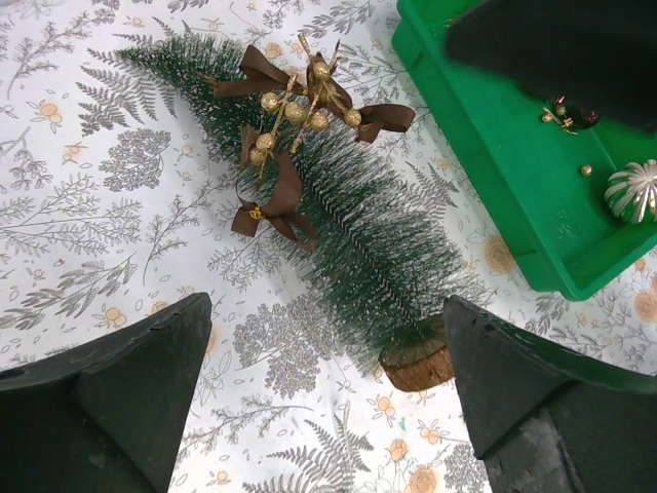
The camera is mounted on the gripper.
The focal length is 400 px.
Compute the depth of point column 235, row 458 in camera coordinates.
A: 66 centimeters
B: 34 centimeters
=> B
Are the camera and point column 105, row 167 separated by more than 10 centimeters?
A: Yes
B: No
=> A
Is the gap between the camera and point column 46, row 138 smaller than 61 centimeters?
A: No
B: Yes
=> B
